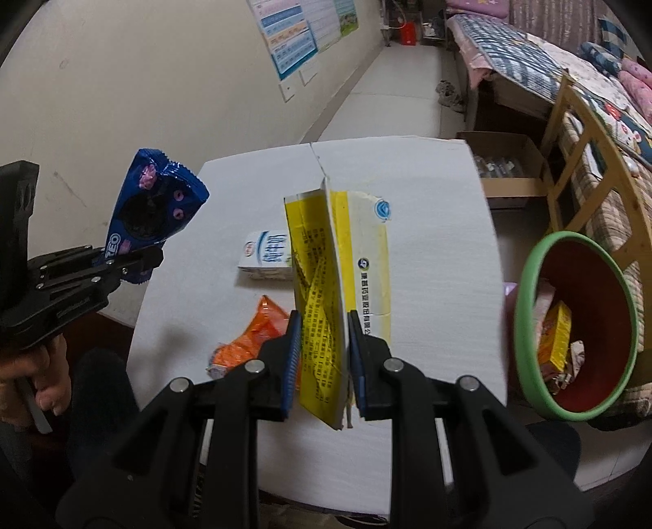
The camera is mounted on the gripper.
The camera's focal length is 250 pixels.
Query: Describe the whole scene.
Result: Two black grippers are working over a white table in a room with beds; one holds a yellow carton and the other holds a blue wrapper. A small white box and an orange wrapper lie on the table. A green bin with a reddish inside stands to the right, near a wooden bed frame.
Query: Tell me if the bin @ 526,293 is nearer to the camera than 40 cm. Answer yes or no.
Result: yes
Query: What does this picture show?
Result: It shows black grippers holding packaging over a white table, with a green bin beside it and beds in the background.
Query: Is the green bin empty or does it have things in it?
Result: It has things in it
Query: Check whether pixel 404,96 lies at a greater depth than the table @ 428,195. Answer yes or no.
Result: yes
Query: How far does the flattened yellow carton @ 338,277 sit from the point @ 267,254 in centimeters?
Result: roughly 20.4 cm
